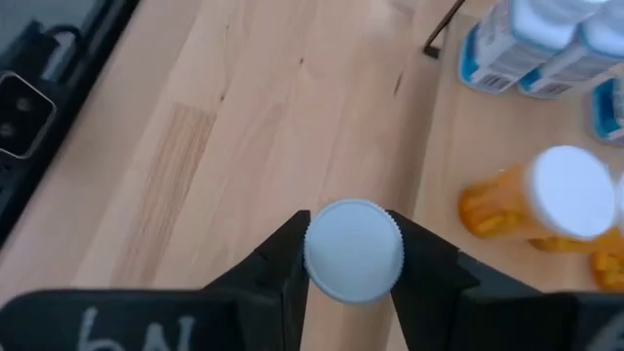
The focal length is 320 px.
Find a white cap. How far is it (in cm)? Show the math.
Position in the image: (354, 240)
Edge pixels: (353, 199), (353, 302)
Span in pixels = 302 - 199 = 103 px
True span ≈ 2.6 cm
Depth = focal length × true span / span in pixels = 320 × 2.6 / 103 = 8.1 cm
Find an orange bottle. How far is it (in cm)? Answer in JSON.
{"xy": [547, 199], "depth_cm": 14.6}
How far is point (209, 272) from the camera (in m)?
0.22
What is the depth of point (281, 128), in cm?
25.4
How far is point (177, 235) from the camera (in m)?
0.22
